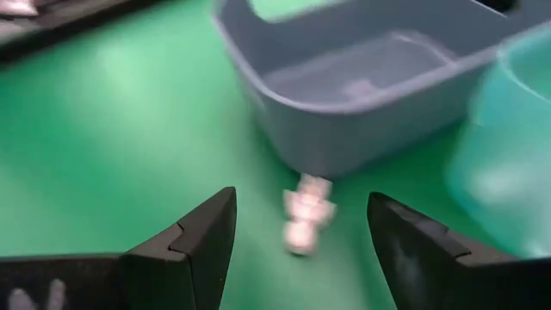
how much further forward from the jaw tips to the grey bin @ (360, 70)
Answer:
0.098 m from the fingertips.
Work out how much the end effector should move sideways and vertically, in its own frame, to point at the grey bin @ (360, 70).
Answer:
Move the gripper 0.044 m to the right and 0.044 m up.
